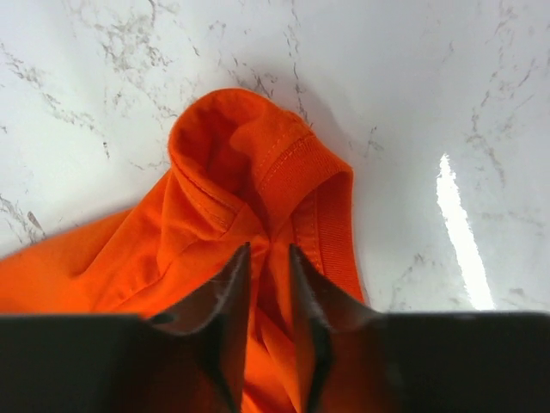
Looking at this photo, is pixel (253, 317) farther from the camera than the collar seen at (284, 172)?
yep
